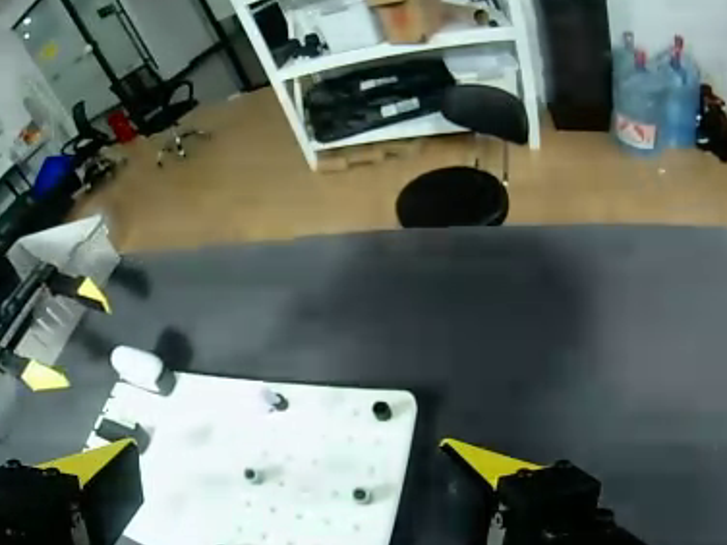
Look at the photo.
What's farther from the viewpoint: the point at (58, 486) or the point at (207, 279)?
the point at (207, 279)
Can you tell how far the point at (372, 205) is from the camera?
roughly 5.8 feet
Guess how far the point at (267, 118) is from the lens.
roughly 9.8 feet
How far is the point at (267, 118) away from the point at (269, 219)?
roughly 4.7 feet
